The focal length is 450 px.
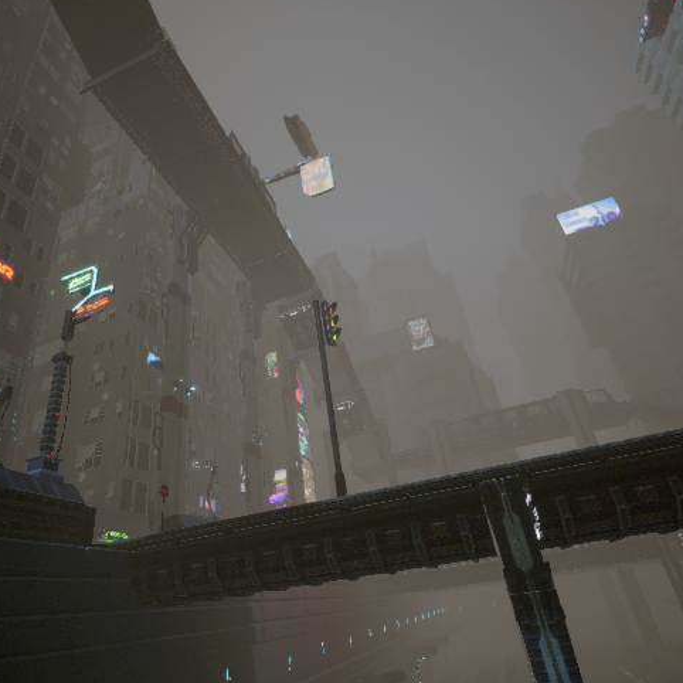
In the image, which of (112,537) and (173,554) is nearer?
(173,554)

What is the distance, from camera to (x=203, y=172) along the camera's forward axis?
3326cm

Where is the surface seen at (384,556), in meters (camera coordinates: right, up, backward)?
(1.23, -6.34, -13.05)

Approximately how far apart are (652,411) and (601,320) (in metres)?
24.6

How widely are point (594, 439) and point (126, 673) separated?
54409 millimetres

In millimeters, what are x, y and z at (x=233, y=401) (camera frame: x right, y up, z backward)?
(-12440, -6945, -50512)

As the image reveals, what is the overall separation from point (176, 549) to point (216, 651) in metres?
6.99

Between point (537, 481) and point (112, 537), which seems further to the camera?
point (112, 537)

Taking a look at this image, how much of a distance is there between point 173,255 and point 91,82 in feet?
37.1

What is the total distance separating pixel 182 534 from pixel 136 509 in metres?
17.5

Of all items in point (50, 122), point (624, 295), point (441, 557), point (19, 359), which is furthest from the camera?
point (624, 295)

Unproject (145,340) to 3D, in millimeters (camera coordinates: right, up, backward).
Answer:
(-15917, -25, -35846)

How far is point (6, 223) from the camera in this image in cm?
2625

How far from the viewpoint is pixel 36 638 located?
11242 millimetres

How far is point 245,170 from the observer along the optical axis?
3463 centimetres

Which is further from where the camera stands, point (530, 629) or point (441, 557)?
point (441, 557)

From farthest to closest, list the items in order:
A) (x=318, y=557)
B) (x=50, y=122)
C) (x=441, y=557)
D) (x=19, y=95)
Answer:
(x=50, y=122), (x=19, y=95), (x=318, y=557), (x=441, y=557)

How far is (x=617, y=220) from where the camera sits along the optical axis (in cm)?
8314

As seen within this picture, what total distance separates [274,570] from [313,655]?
59.6ft

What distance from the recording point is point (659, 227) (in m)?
80.3

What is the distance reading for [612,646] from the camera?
220 feet

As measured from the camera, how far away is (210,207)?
115 ft

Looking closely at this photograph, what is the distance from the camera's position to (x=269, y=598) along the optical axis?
2354cm
